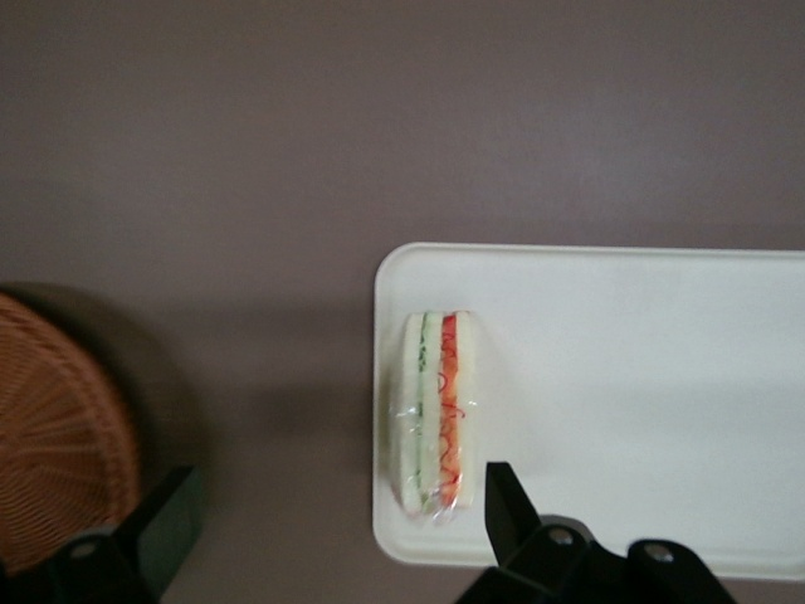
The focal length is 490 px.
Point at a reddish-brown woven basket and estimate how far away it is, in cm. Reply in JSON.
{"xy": [52, 442], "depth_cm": 39.7}
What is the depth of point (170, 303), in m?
0.392
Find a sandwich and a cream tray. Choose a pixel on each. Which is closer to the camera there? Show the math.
Sandwich: pixel (437, 410), depth ≈ 33.2 cm
Cream tray: pixel (629, 378), depth ≈ 38.0 cm
Compare the depths: 33.2 < 38.0
Closer: sandwich
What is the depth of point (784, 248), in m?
0.364
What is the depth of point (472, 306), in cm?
37.8
